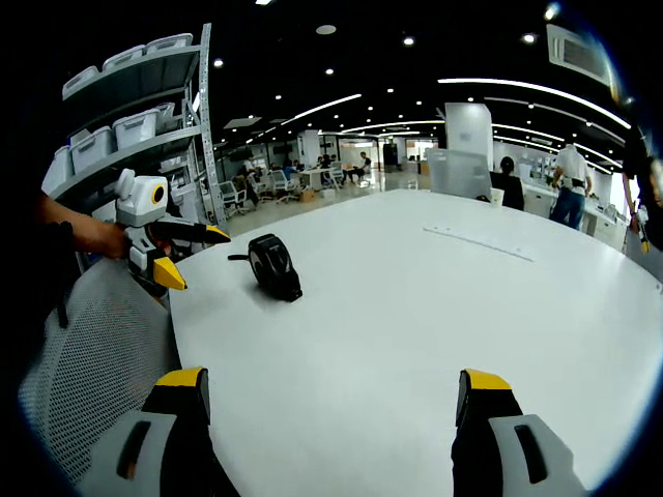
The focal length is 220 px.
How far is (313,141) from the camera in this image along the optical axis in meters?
4.919

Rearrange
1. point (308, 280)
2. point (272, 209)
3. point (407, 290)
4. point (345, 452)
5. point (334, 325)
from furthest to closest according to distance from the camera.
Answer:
point (272, 209) > point (308, 280) > point (407, 290) > point (334, 325) > point (345, 452)

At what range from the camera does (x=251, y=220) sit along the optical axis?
141.00 inches

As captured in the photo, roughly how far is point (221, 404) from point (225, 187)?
473.0cm

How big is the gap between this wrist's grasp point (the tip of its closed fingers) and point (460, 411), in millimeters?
77

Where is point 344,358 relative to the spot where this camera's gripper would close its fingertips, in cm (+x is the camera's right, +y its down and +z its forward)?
(0.7, 3.5, 8.5)

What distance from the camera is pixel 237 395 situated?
172 mm

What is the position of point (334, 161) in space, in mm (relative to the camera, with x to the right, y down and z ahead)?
(5, -2569, 5033)

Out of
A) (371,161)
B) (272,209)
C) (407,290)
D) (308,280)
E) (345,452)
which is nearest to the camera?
(345,452)

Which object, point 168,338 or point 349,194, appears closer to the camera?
point 168,338

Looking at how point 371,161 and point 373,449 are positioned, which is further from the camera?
point 371,161

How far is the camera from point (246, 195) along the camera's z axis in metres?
4.225

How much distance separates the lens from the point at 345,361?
207 millimetres

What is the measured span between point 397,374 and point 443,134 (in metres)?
5.804

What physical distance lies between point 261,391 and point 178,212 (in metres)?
0.996

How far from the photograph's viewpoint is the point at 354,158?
5.016m

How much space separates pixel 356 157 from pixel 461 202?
483.7 centimetres

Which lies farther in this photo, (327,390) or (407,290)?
(407,290)

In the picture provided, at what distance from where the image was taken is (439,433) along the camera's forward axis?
0.403ft

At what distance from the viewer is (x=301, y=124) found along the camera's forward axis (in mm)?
4744

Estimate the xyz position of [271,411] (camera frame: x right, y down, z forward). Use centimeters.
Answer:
(-5.5, 13.1, 15.8)

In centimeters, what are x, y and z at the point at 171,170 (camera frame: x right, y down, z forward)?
(-139.2, -80.7, 137.3)

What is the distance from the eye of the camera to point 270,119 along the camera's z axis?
13.713 ft

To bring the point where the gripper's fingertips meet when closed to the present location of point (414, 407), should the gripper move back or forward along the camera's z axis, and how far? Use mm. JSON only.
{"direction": "forward", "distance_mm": 25}

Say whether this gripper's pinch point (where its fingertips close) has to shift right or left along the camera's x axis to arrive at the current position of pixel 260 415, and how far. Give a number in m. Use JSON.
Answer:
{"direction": "left", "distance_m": 0.069}

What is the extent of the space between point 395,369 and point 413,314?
8.8 cm

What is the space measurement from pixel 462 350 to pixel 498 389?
0.477 feet
